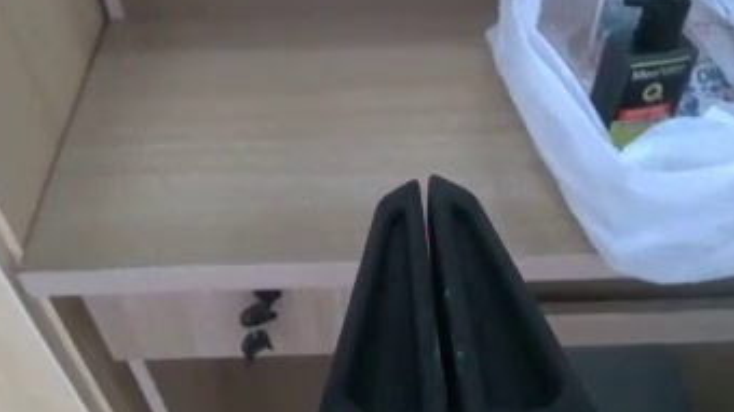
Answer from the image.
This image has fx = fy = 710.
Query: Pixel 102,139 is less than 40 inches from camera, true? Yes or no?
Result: yes
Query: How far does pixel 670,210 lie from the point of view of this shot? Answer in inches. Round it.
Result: 16 inches
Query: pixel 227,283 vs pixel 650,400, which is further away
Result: pixel 650,400
